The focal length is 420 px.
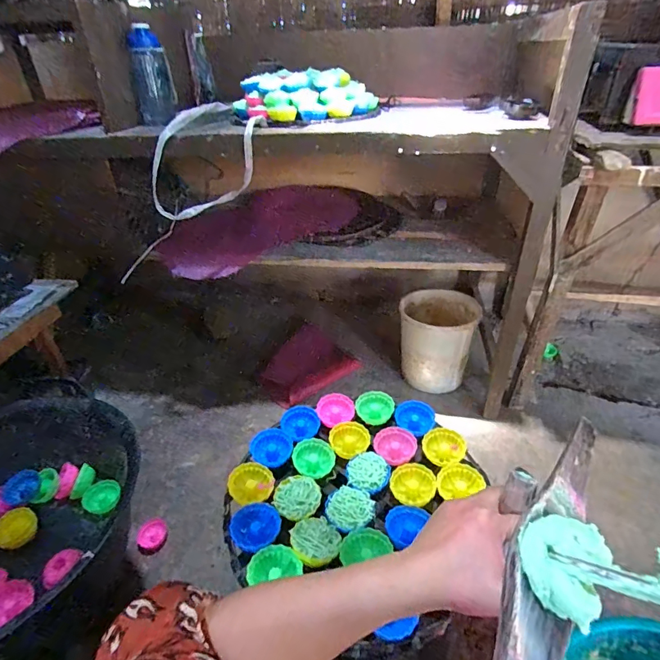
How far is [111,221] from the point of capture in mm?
1103

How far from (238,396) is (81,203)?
2.200ft

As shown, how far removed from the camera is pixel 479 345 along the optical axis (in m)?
1.28

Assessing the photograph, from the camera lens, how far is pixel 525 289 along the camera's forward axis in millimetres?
956

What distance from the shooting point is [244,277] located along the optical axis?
1.39 m

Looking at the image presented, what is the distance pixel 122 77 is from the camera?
0.96 m

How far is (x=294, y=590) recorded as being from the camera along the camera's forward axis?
0.33 metres

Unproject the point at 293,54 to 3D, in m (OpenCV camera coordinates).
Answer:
(-0.120, -0.900, 1.375)

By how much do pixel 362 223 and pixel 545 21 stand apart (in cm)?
59.5

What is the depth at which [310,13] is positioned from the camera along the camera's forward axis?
130.4 centimetres

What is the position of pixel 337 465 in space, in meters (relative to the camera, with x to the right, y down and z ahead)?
(0.012, 0.206, 0.640)

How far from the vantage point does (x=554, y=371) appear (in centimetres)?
140.6

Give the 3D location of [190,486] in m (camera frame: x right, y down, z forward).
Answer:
(-0.353, 0.396, 1.064)

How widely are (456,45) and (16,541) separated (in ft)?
5.12

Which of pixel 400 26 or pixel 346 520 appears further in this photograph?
pixel 400 26

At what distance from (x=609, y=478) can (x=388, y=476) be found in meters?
0.77

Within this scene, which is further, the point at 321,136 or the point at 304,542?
the point at 321,136

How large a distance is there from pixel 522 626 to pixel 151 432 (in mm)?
1143

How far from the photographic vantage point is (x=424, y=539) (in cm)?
33.6

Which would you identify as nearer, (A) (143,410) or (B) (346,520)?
(B) (346,520)

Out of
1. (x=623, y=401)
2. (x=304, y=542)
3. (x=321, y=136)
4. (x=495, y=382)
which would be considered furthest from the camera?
(x=623, y=401)

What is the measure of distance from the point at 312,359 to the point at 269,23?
3.510 ft

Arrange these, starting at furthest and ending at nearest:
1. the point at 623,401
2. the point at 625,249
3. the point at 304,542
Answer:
the point at 625,249 > the point at 623,401 > the point at 304,542
